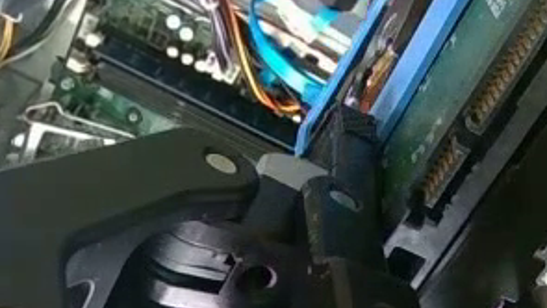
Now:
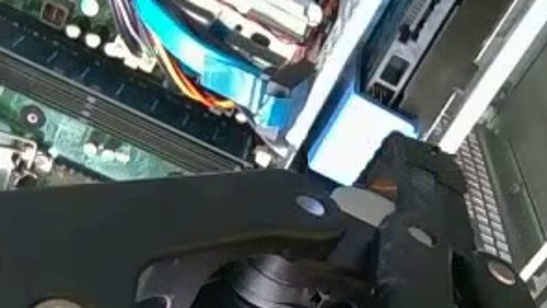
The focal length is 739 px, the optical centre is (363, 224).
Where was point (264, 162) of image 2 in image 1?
hidden
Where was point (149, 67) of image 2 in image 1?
[231, 80]
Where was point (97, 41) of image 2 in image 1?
[190, 59]
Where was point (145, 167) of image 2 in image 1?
hidden
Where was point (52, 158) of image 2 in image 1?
hidden
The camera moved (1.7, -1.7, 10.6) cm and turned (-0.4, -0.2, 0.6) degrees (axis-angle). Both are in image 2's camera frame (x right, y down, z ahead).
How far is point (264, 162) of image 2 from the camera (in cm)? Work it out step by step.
In image 1: hidden, so can't triangulate
Estimated depth ~ 34.3 cm
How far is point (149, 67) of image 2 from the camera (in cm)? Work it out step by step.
In image 1: (231, 80)
Lens distortion: small
With the camera's turn undone = (231, 80) rotated by (0.4, 0.2, -0.6) degrees = (232, 76)
Shift in x = 232 - 149 = 83 px
Pixels from centre = 232 - 363 = -131 px
Depth = (focal length * move right - pixels from centre * move ahead) / shift = (739 * 1.7 - (-131) * 10.6) / 83 = (1256.3 - (-1388.6)) / 83 = 2644.9 / 83 = 31.9 cm
